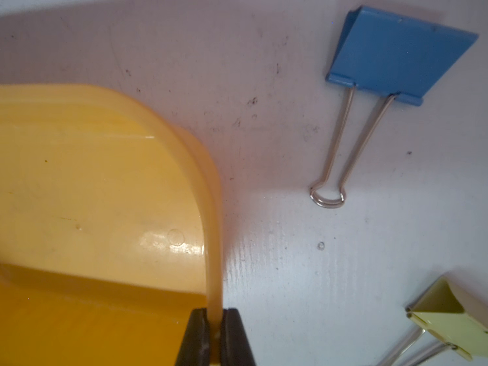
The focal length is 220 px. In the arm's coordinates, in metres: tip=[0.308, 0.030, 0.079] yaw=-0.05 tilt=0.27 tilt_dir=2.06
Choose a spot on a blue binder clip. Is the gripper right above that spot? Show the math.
Blue binder clip: pixel (392, 58)
Spot straight below the gripper: (222, 322)
Offset right in the picture: about 0.078 m
Offset up in the picture: about 0.109 m
Picture right, in the arm's axes = (cos(yaw), sin(yaw)) = (cos(-0.05), sin(-0.05)) = (0.999, -0.050)
Picture up, in the arm's axes = (-sin(yaw), cos(yaw)) = (0.050, 0.999)
Move = offset right * picture right + offset up * picture up = 0.078 * (0.999, -0.050) + 0.109 * (0.050, 0.999) = (0.083, 0.105) m
New position = tip + move = (0.308, 0.030) + (0.083, 0.105) = (0.391, 0.135) m
Length of the move = sqrt(0.083^2 + 0.105^2) = 0.134 m
Lined up (within 0.02 m)? 0.134 >= 0.02, so no
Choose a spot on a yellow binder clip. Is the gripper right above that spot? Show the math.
Yellow binder clip: pixel (466, 330)
Spot straight below the gripper: (222, 322)
Offset right in the picture: about 0.143 m
Offset up in the picture: about -0.033 m
Picture right, in the arm's axes = (cos(yaw), sin(yaw)) = (cos(-0.05), sin(-0.05)) = (0.999, -0.050)
Picture up, in the arm's axes = (-sin(yaw), cos(yaw)) = (0.050, 0.999)
Move = offset right * picture right + offset up * picture up = 0.143 * (0.999, -0.050) + (-0.033) * (0.050, 0.999) = (0.141, -0.040) m
New position = tip + move = (0.308, 0.030) + (0.141, -0.040) = (0.449, -0.010) m
Length of the move = sqrt(0.141^2 + (-0.040)^2) = 0.147 m
Lined up (within 0.02 m)? 0.147 >= 0.02, so no
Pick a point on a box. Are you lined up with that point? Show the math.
Box: pixel (68, 187)
Spot straight below the gripper: (222, 322)
Offset right in the picture: about -0.125 m
Offset up in the picture: about 0.040 m
Picture right, in the arm's axes = (cos(yaw), sin(yaw)) = (cos(-0.05), sin(-0.05)) = (0.999, -0.050)
Picture up, in the arm's axes = (-sin(yaw), cos(yaw)) = (0.050, 0.999)
Move = offset right * picture right + offset up * picture up = -0.125 * (0.999, -0.050) + 0.040 * (0.050, 0.999) = (-0.123, 0.046) m
New position = tip + move = (0.308, 0.030) + (-0.123, 0.046) = (0.185, 0.076) m
Length of the move = sqrt((-0.123)^2 + 0.046^2) = 0.131 m
Lined up (within 0.02 m)? 0.131 >= 0.02, so no
